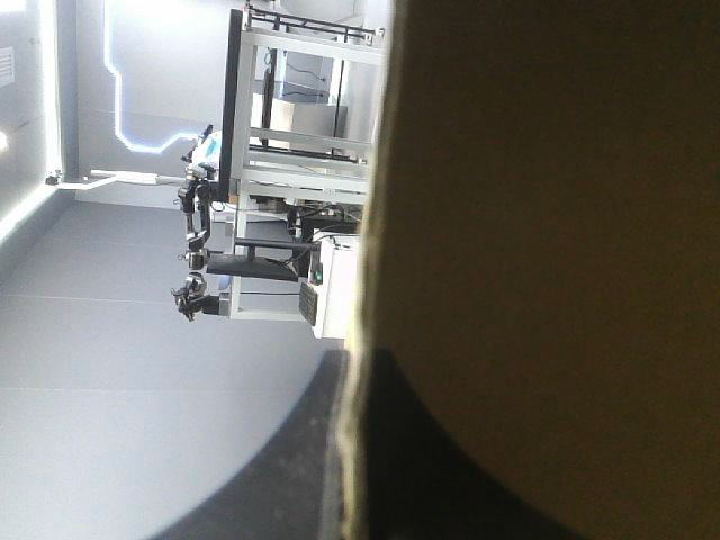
Of the surface at [444, 496] and the surface at [284, 111], the one farther from the camera is the surface at [284, 111].
Measured point to point, the surface at [444, 496] and the surface at [167, 26] are 17.7 feet apart.
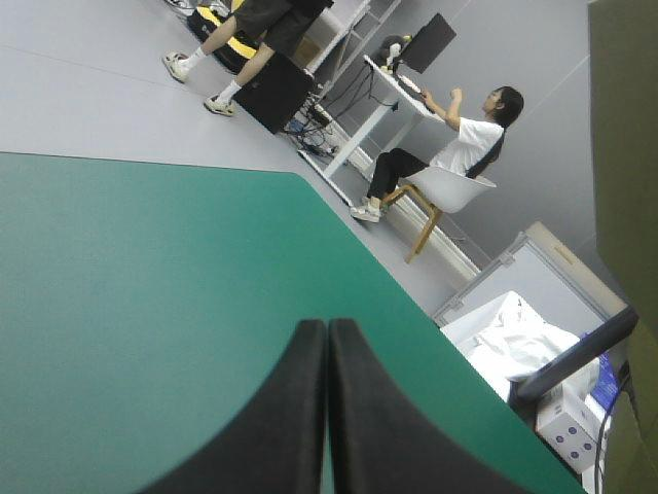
Of the teal-green tabletop seen at [155, 310] and the surface at [529, 277], the one farther from the camera is the surface at [529, 277].
Measured point to point, the teal-green tabletop seen at [155, 310] and the surface at [436, 75] are 12.1 feet apart.
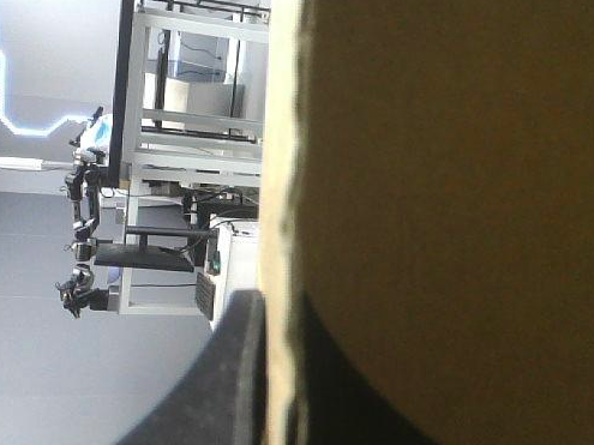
Of the surface at [102, 58] and the surface at [135, 12], the one farther from the camera is the surface at [102, 58].
Measured point to point, the surface at [102, 58] and the surface at [136, 10] are 10.1 feet apart.
